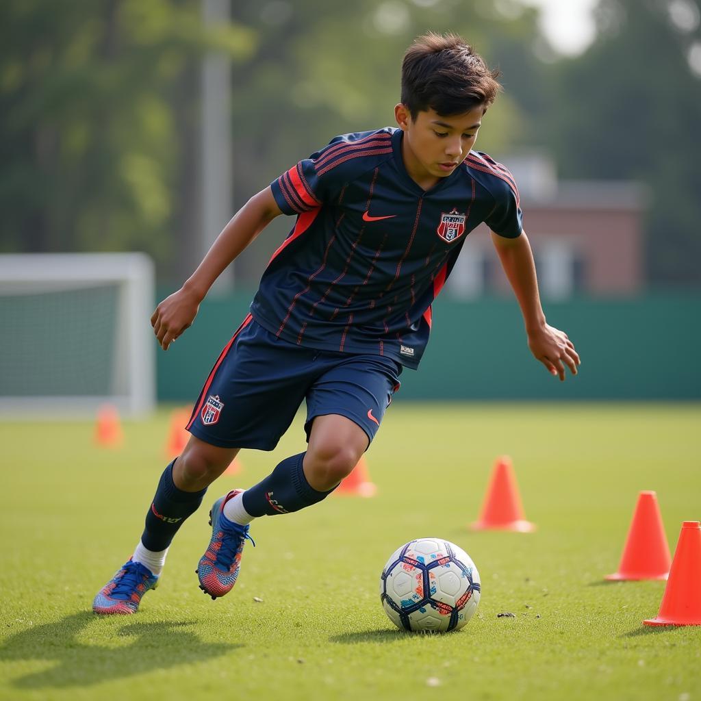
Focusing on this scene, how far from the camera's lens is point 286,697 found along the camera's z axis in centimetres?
325

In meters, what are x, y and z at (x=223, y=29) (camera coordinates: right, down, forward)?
(-3.18, -8.04, 28.03)

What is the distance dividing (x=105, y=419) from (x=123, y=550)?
25.9ft

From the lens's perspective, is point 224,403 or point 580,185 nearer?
point 224,403

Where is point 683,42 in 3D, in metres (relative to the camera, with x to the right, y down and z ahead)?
(16.13, -14.90, 54.16)

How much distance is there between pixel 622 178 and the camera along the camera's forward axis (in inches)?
2136

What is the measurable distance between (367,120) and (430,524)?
27.7m

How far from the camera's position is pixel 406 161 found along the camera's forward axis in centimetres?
441

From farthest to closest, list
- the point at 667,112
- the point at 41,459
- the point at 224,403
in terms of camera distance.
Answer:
the point at 667,112
the point at 41,459
the point at 224,403

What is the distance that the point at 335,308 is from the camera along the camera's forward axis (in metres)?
4.49

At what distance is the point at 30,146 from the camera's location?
101 feet

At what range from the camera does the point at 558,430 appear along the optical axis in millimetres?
15945

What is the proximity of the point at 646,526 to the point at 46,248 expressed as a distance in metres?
27.6

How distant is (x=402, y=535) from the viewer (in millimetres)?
6914

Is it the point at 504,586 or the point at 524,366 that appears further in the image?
the point at 524,366

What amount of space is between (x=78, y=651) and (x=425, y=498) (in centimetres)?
524

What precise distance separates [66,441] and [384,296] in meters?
11.0

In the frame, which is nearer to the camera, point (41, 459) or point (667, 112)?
point (41, 459)

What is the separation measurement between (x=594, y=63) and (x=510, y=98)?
6.62 metres

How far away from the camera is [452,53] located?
14.1ft

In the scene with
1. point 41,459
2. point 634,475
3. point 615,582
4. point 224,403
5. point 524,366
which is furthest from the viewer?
point 524,366

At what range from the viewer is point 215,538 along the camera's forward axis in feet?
14.9

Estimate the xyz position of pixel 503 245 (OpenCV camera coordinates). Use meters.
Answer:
(0.66, -0.45, 4.82)
